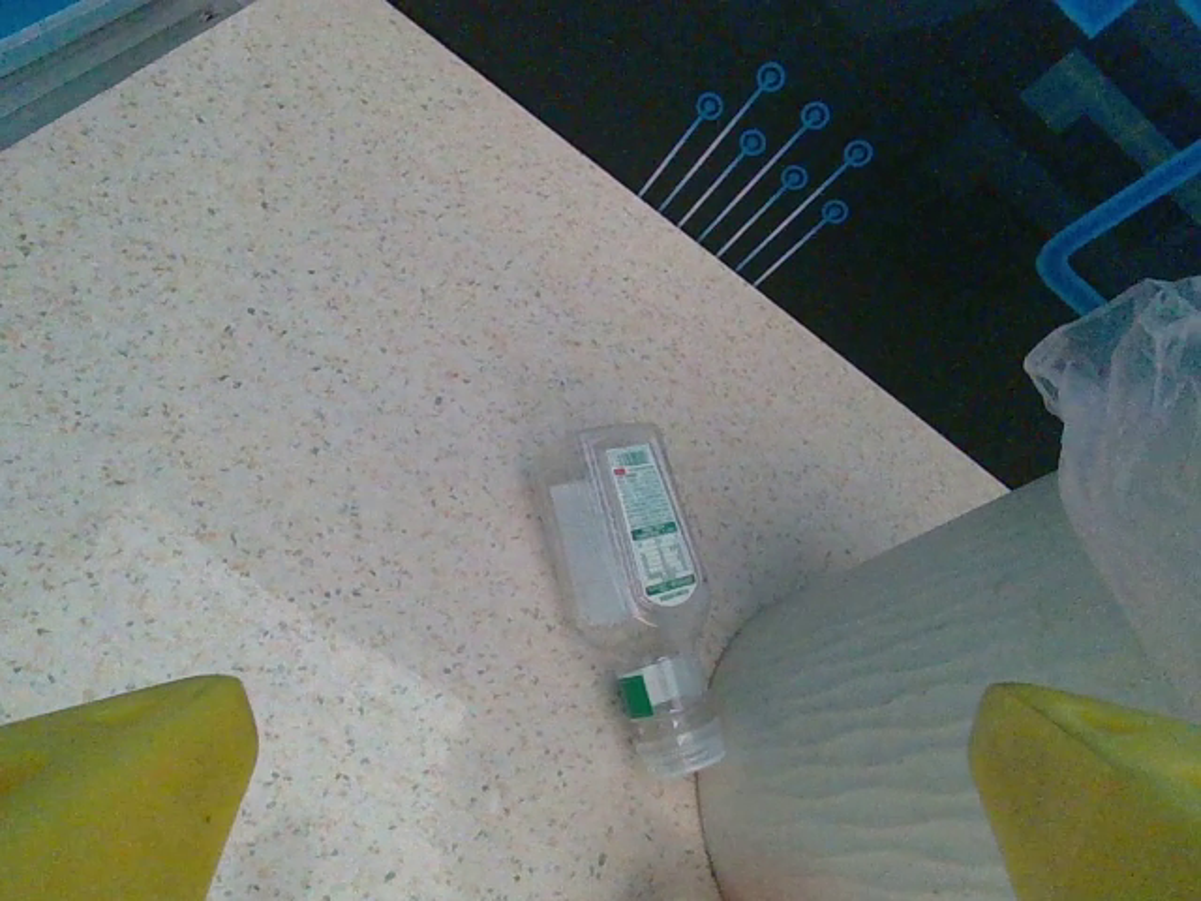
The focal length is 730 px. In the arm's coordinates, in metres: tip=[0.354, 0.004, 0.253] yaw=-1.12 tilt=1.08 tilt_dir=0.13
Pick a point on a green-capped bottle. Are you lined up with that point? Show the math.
Green-capped bottle: at (629, 535)
Spot straight below the gripper: (284, 807)
Offset right in the picture ≈ 0.115 m
Offset up in the picture ≈ 0.114 m
Picture right, in the arm's axes = (cos(yaw), sin(yaw)) = (cos(-1.12), sin(-1.12)) = (0.436, -0.900)
Picture up, in the arm's axes = (-sin(yaw), cos(yaw)) = (0.900, 0.436)
Move = offset right × picture right + offset up × picture up = 0.115 × (0.436, -0.900) + 0.114 × (0.900, 0.436) = (0.153, -0.054) m
Goal = tip + move = (0.354, 0.004) + (0.153, -0.054) = (0.507, -0.050) m
Length of the move = √(0.153² + (-0.054)²) = 0.162 m
Lined up (within 0.02 m)? 0.162 ≥ 0.02, so no
